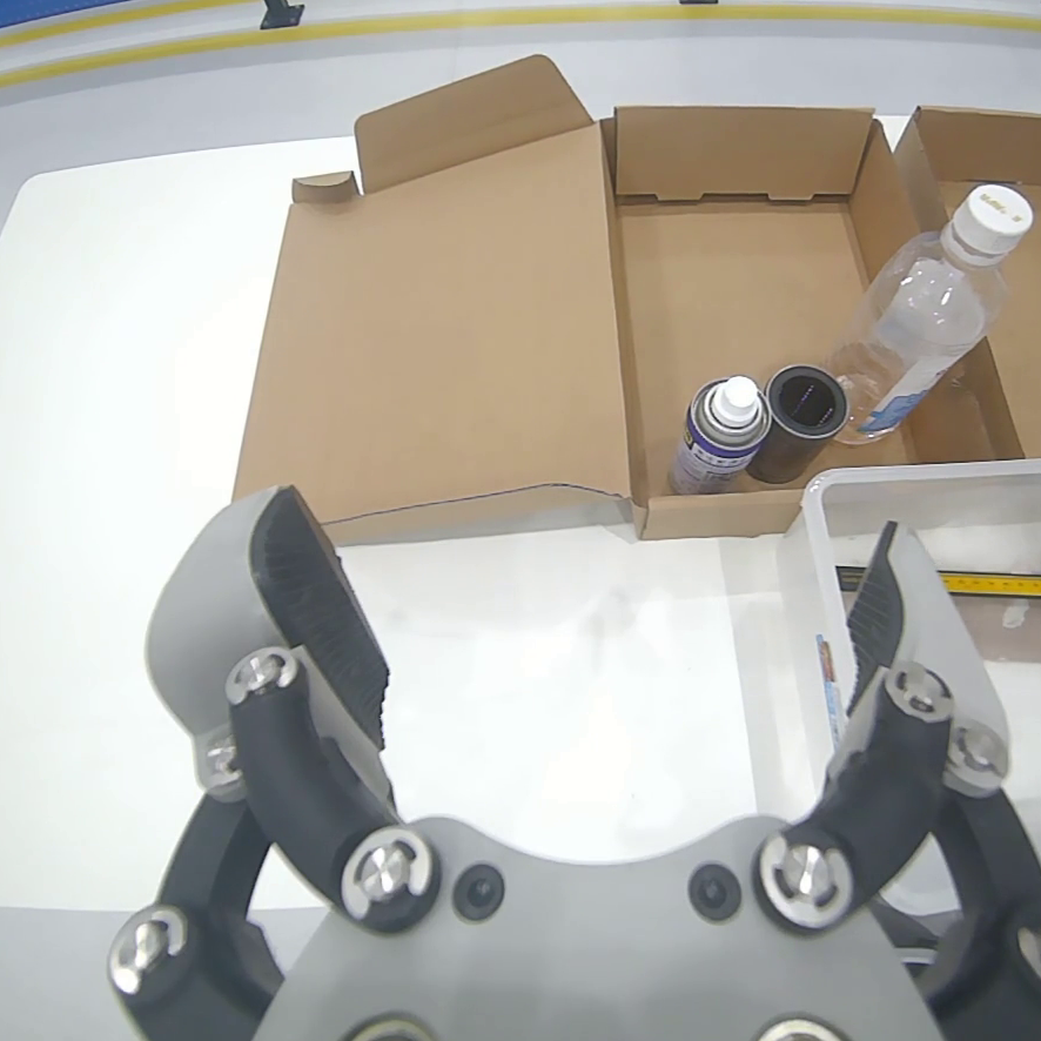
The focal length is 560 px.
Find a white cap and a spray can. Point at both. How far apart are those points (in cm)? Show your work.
White cap: at (991, 222), depth ≈ 23.5 cm
Spray can: at (730, 411), depth ≈ 28.9 cm
Offset across the image ≈ 12.7 cm
Depth offset = 28.9 − 23.5 = 5.4 cm
Straight-line distance = √(offset across the image² + depth offset²) = √(12.7² + 5.4²) = 13.8 cm
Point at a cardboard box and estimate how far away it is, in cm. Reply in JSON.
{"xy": [490, 338], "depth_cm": 37.5}
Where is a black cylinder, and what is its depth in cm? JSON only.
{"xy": [808, 403], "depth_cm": 34.0}
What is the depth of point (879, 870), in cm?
6.3
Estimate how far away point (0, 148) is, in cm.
166.3
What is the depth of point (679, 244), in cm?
45.8
